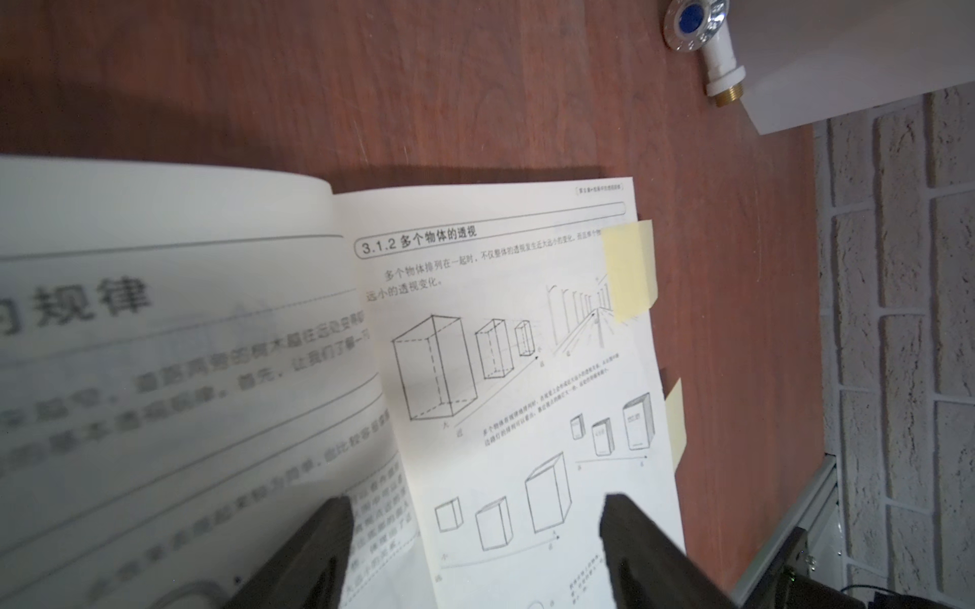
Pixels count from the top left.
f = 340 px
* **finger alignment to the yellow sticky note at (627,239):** Right: 3.6 inches / up: 1.1 inches.
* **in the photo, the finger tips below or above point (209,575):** Above.
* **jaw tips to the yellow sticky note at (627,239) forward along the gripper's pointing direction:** 5.6 inches.
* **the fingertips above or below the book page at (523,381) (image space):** Below.
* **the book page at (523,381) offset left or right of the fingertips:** Right: 0.8 inches.
